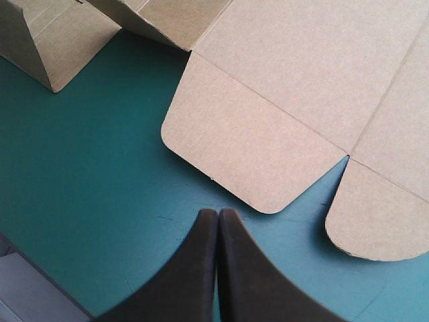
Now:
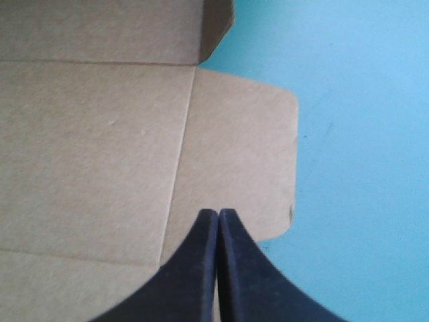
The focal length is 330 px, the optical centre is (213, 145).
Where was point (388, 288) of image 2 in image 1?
out of view
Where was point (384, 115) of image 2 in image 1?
out of view
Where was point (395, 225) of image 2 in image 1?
out of view
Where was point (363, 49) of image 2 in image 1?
out of view
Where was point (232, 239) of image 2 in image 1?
on the gripper
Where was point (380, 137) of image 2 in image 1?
out of view
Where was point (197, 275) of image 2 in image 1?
on the gripper
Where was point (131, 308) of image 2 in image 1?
on the gripper
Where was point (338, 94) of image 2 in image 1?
out of view
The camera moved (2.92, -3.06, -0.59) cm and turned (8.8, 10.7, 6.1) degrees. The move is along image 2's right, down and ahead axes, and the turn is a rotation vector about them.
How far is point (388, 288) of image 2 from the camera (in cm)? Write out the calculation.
In image 1: out of view, so can't triangulate
Depth ≈ 31.0 cm
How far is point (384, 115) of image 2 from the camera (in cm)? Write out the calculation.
In image 1: out of view, so can't triangulate
Depth ≈ 42.0 cm
